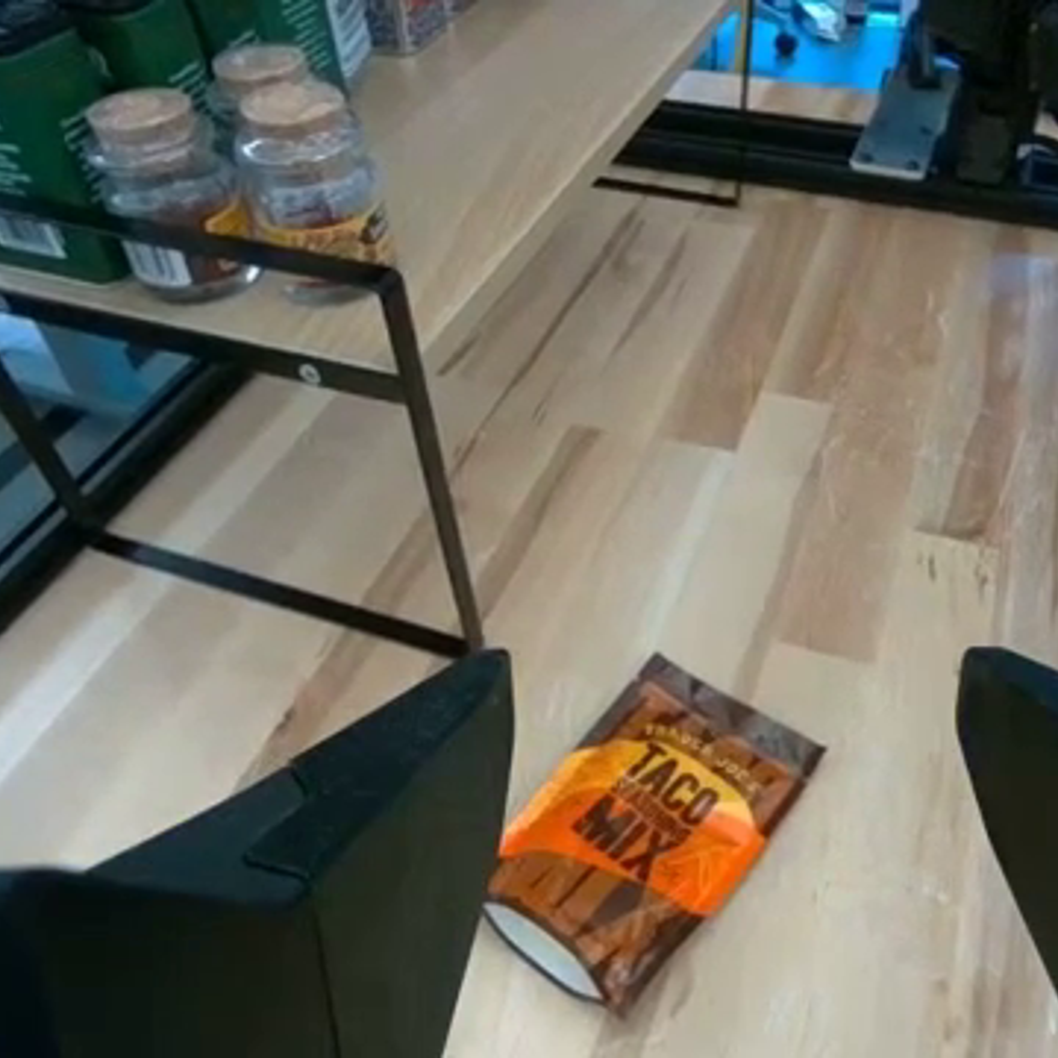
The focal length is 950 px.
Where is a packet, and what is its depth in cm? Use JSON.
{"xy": [639, 836], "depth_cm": 32.9}
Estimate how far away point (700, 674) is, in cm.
39.4
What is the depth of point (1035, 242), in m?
0.630
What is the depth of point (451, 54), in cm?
46.4
